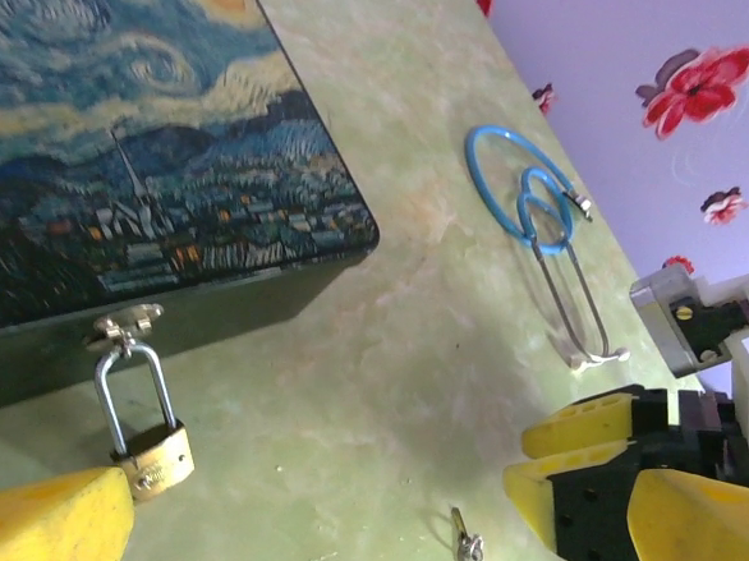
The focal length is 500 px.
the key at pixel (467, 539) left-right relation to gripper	right
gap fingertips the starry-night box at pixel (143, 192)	14.3 cm
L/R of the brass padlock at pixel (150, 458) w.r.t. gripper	left
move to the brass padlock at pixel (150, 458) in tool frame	9.4 cm left, then 8.1 cm down, then 7.7 cm forward
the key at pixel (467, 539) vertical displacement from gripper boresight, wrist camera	19.6 cm down
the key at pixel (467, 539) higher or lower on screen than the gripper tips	lower
